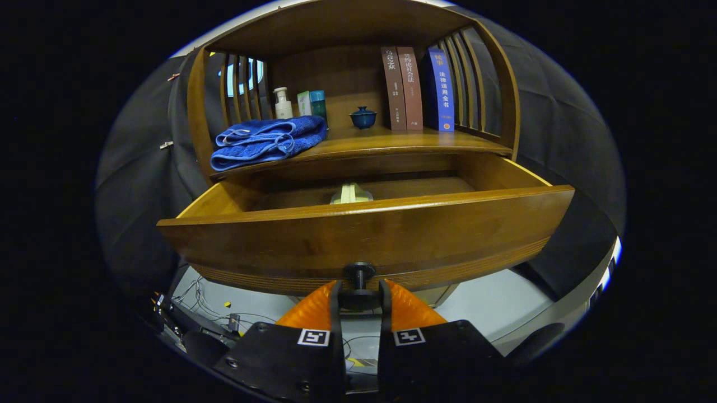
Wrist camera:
Prompt: Quick one: depth of the small blue lidded bowl near (363, 117), in inches? Answer in JSON.
Response: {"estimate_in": 15.4}

Prompt: depth of the wooden drawer near (364, 235)
I need it in inches. Answer in JSON.
Response: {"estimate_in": 5.3}

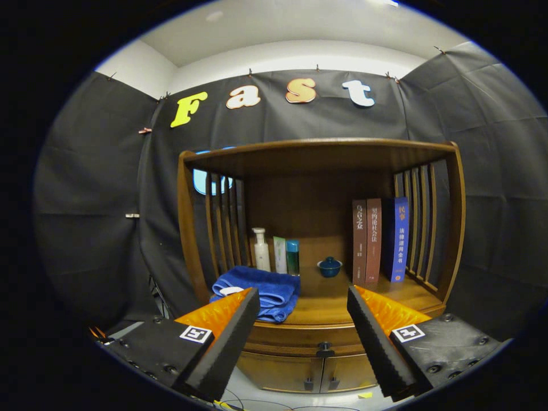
Prompt: Quick one: depth of the folded blue towel near (264, 291), in inches? Answer in JSON.
Response: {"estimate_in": 14.0}

Prompt: depth of the countertop near (329, 305)
I need it in inches. Answer in JSON.
Response: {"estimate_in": 13.7}

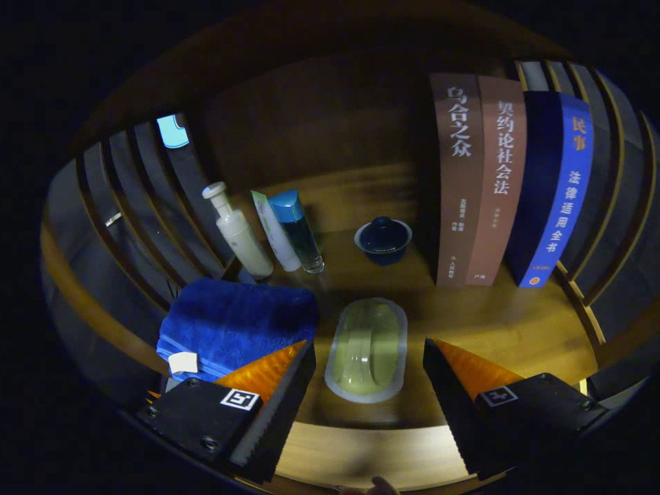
Prompt: Quick one: depth of the white pump bottle near (238, 232), in inches? Answer in JSON.
Response: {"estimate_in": 11.9}

Prompt: depth of the blue-capped bottle near (298, 229)
I need it in inches. Answer in JSON.
Response: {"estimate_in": 11.1}

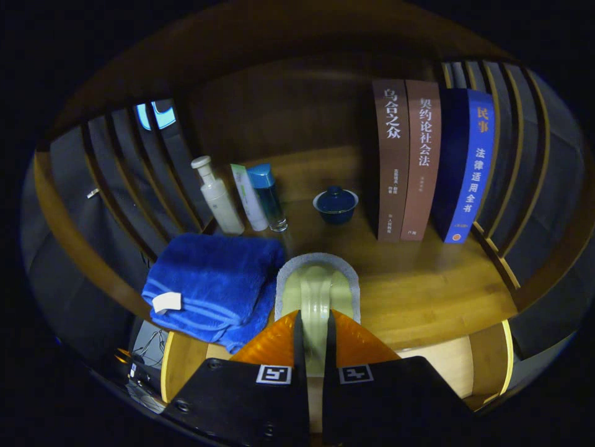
Prompt: Quick one: depth of pixel (385, 365), in inches? Answer in JSON.
Response: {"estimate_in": 2.1}

Prompt: depth of the folded blue towel near (216, 285)
I need it in inches. Answer in JSON.
Response: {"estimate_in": 8.6}

